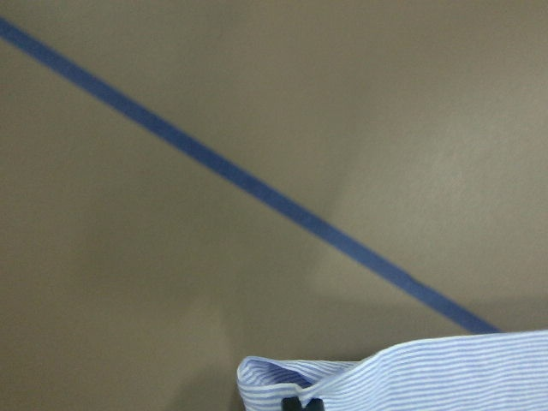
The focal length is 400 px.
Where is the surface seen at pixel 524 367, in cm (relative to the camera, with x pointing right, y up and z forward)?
(12.7, -8.1, 20.1)

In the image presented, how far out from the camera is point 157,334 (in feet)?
0.66

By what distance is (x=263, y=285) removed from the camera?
8.41 inches

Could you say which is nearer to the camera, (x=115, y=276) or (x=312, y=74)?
(x=115, y=276)

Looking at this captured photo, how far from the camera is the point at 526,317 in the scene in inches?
9.14

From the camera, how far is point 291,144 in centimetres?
23.2

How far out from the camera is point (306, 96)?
239 mm

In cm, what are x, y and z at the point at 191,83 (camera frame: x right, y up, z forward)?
(-4.8, 7.2, 23.0)

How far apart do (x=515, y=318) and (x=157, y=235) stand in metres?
0.21

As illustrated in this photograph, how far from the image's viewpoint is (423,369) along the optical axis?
0.18m

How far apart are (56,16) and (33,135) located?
0.237ft

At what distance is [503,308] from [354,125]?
138 mm

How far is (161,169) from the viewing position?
0.22m

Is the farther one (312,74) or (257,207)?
(312,74)

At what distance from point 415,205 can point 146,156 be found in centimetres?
15.7

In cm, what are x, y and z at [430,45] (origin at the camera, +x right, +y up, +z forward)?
(10.2, 10.6, 25.9)

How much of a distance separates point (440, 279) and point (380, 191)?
61 mm

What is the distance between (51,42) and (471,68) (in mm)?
257

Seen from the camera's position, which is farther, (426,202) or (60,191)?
(426,202)

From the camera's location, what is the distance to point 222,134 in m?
0.23

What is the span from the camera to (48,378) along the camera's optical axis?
190 mm
